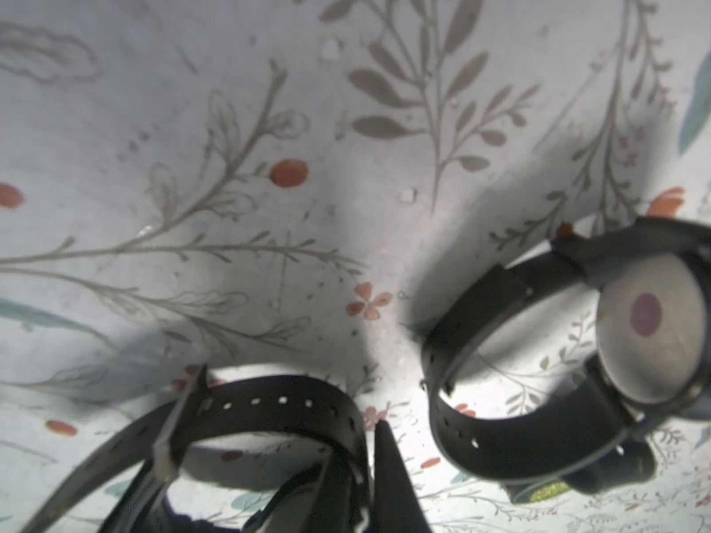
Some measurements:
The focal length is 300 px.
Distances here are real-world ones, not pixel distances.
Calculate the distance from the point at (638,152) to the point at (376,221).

It comes to 6.9 cm.

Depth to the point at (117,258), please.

I'd estimate 6.8 cm.

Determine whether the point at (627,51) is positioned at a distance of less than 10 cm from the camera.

yes

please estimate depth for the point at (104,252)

I'd estimate 6.7 cm.

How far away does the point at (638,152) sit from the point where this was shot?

Close to 7.4 cm.

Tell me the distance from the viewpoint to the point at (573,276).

Maybe 6.4 cm.

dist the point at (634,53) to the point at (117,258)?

Approximately 12.0 cm.

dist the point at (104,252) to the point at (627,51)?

Looks like 12.0 cm.

